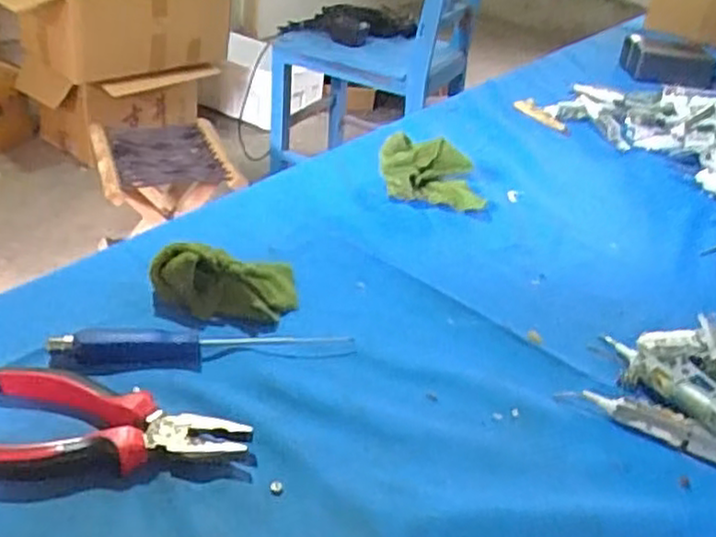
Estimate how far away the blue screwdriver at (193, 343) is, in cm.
48.4
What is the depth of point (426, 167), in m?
0.708
